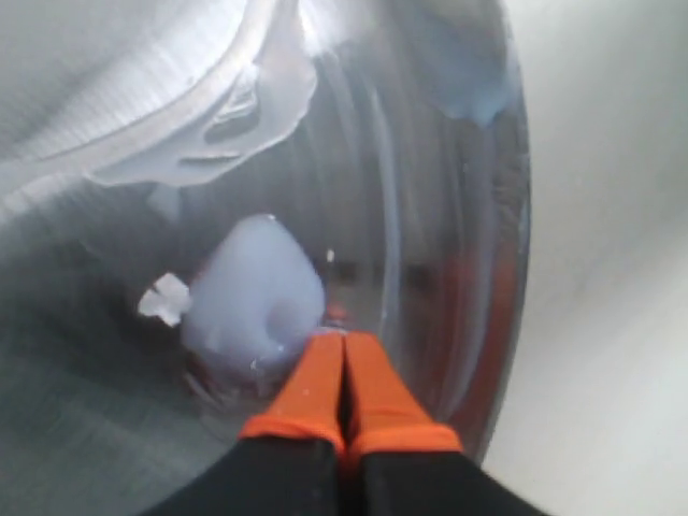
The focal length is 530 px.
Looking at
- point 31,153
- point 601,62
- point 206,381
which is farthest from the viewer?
point 601,62

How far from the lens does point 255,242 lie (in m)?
0.112

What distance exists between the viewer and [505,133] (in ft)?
0.409

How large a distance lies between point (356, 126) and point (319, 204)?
0.063 ft

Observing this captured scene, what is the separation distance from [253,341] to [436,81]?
71 mm

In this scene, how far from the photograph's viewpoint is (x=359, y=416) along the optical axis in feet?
0.279

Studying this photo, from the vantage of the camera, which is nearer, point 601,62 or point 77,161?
point 77,161

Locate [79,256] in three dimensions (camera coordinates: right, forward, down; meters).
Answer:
(-0.049, 0.100, 0.004)

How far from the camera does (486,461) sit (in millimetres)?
153

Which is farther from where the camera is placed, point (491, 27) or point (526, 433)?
point (526, 433)

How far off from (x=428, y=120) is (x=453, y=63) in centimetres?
1.3

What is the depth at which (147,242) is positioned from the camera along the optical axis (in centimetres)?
10.4

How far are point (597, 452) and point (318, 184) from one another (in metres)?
0.131

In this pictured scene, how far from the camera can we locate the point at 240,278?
0.112m

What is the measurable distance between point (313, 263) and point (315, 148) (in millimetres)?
26

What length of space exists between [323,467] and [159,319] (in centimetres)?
5.4

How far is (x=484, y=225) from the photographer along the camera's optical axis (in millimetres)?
130

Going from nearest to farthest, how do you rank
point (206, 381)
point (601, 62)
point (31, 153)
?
point (31, 153), point (206, 381), point (601, 62)

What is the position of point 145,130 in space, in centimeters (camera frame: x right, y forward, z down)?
(-3.7, 10.0, -1.9)

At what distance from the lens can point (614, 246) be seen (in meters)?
0.157

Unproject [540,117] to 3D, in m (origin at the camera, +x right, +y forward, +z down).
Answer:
(0.051, 0.138, -0.030)

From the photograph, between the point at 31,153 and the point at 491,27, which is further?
the point at 491,27

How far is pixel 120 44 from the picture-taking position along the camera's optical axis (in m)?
0.096
